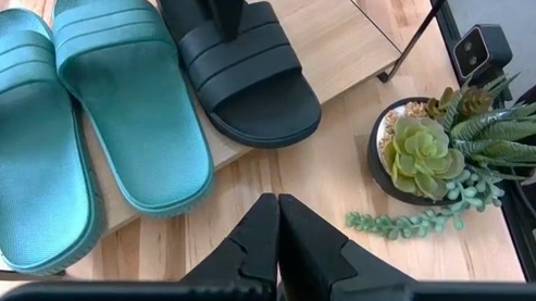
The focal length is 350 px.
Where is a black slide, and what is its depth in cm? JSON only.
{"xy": [259, 100], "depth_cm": 31.2}
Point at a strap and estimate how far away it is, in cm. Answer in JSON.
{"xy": [10, 62], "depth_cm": 28.5}
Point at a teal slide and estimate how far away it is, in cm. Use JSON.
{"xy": [7, 116], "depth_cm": 28.5}
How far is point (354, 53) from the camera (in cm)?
35.8
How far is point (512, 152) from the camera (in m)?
0.291
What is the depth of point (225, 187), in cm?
35.9
